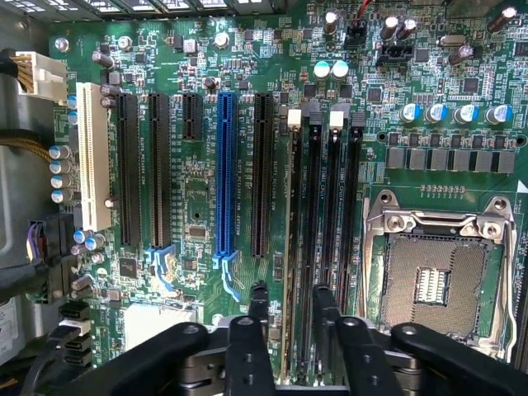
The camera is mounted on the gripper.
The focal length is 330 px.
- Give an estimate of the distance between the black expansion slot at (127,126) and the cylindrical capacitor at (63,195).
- 6.3 centimeters
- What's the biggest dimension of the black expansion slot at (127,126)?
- 8.7 centimeters
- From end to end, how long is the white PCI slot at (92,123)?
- 8.4 centimeters
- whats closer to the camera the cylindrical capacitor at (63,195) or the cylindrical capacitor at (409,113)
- The cylindrical capacitor at (409,113)
